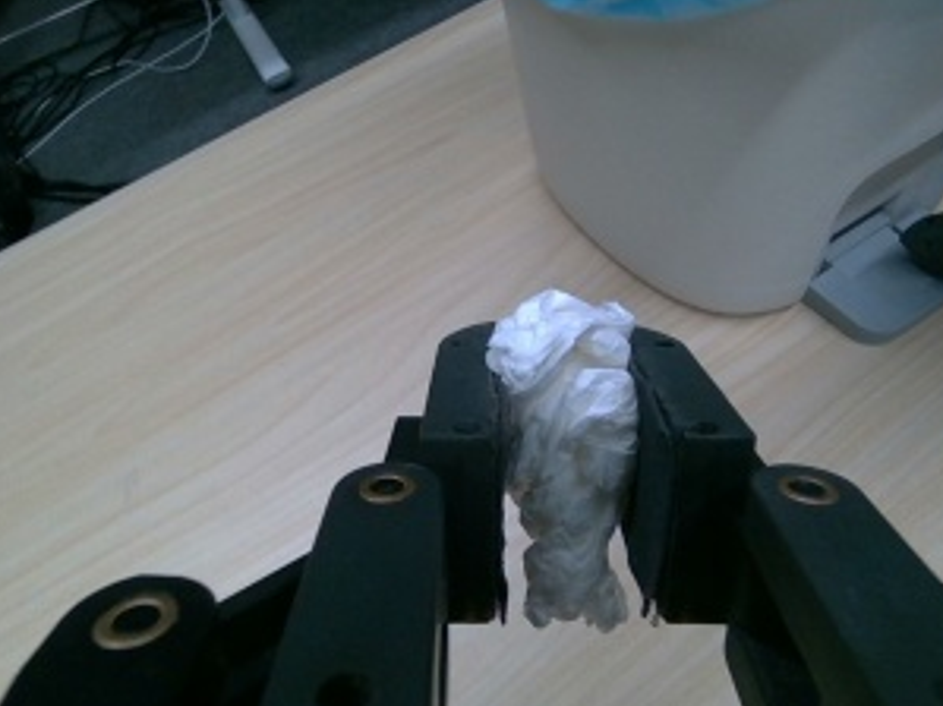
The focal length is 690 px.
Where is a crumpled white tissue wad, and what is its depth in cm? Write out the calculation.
Location: (559, 445)
Endpoints: (561, 294), (561, 619)
Apparent span = 619 - 294 = 325 px
True span: about 4.6 cm
Depth = focal length * true span / apparent span = 690 * 4.6 / 325 = 9.8 cm
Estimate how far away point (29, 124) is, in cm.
168.7
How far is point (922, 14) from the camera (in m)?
0.18
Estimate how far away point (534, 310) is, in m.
0.10
